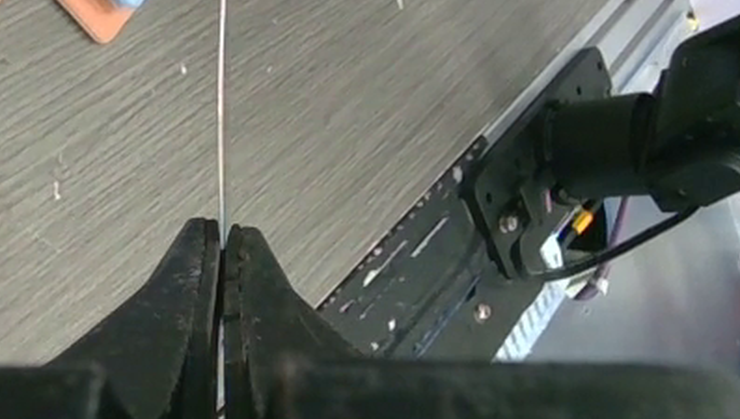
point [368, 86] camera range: 42 centimetres
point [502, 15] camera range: 52 centimetres
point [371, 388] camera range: 4 centimetres
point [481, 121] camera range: 50 centimetres
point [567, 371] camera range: 4 centimetres
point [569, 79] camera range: 57 centimetres
